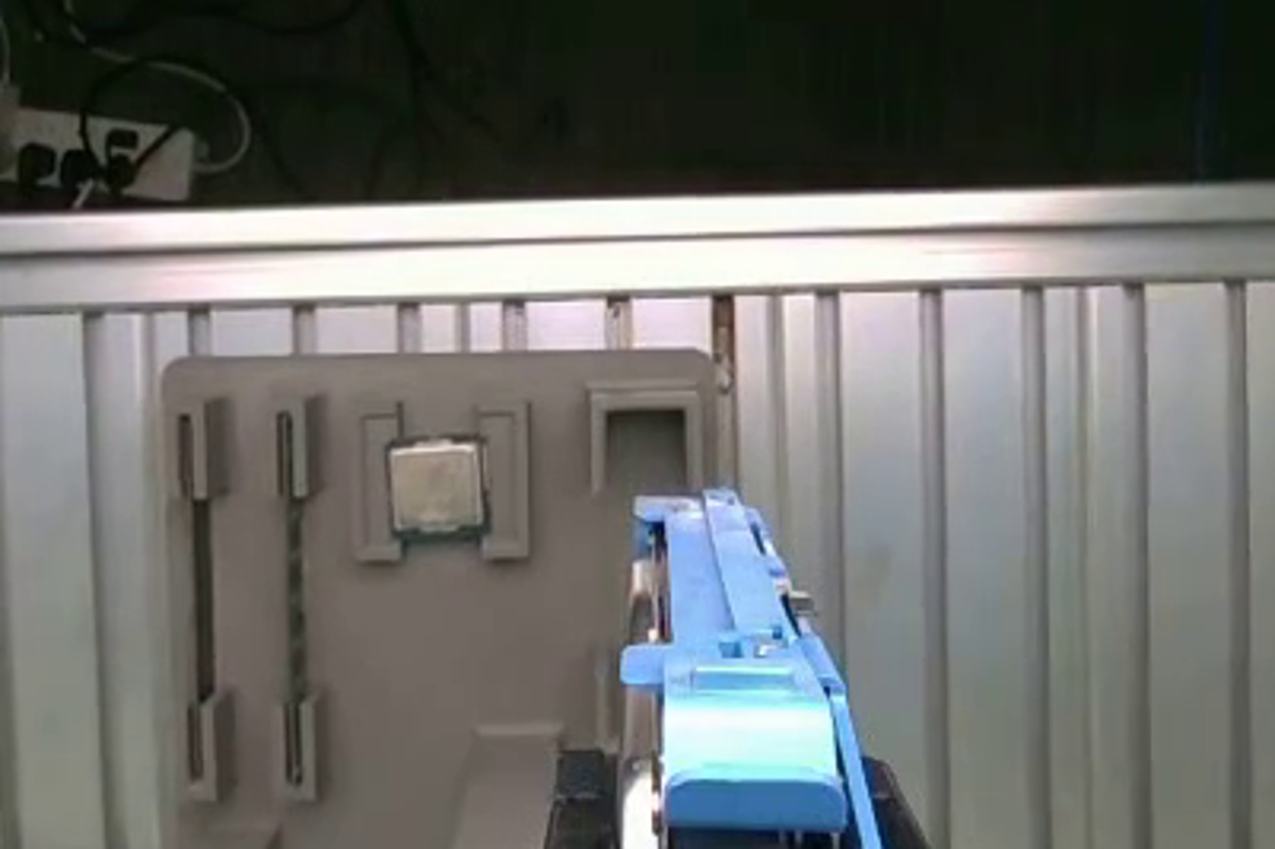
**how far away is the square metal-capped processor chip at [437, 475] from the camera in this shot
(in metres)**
0.459 metres

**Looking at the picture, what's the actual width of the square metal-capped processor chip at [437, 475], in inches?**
1.4 inches

